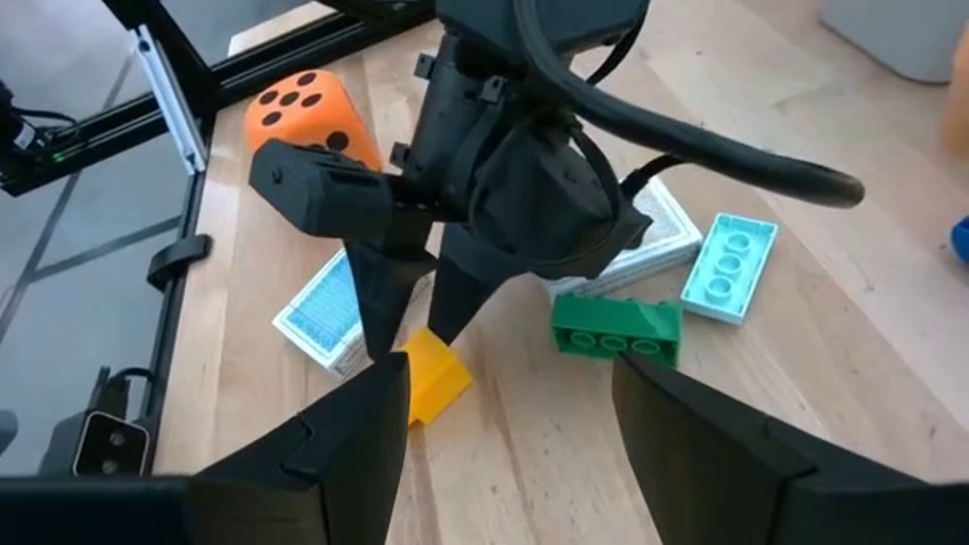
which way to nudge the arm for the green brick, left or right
right

